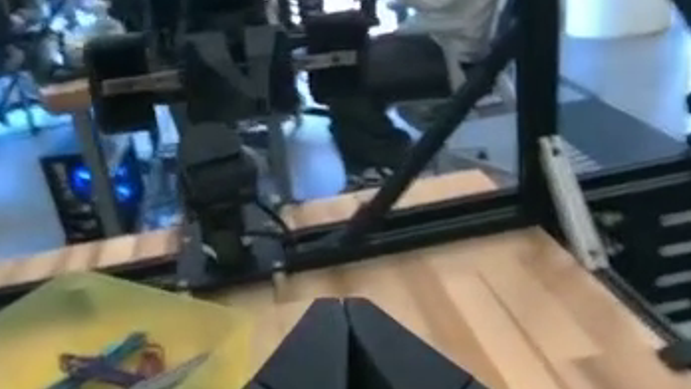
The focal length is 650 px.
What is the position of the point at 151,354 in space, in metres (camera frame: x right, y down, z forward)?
(-0.191, 0.158, 0.613)

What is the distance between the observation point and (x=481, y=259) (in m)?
0.727

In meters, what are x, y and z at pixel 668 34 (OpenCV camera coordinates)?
(2.061, -1.023, 4.368)

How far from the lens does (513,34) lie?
0.681 m

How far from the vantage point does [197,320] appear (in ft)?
1.959

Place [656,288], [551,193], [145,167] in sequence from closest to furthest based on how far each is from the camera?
[551,193] → [656,288] → [145,167]

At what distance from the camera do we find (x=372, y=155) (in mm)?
2560

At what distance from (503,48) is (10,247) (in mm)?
2796

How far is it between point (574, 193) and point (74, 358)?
0.544 m

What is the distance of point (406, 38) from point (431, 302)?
6.095ft

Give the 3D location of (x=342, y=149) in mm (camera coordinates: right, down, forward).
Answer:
(-19, -180, 2662)

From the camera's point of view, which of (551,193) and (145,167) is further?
(145,167)

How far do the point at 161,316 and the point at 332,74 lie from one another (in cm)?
32.1

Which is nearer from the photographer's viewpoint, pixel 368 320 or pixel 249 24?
pixel 368 320

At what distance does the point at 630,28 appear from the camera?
14.127 feet

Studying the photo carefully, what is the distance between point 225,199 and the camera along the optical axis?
2.272ft

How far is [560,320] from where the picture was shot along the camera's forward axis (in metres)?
0.611

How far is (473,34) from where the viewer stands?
230.7 centimetres

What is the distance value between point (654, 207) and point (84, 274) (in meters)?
0.659

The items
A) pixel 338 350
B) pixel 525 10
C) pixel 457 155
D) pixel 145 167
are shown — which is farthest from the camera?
pixel 145 167

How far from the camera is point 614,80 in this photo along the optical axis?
3.777 m

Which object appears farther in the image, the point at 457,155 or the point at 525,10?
the point at 457,155

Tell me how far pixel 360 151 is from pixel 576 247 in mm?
1920
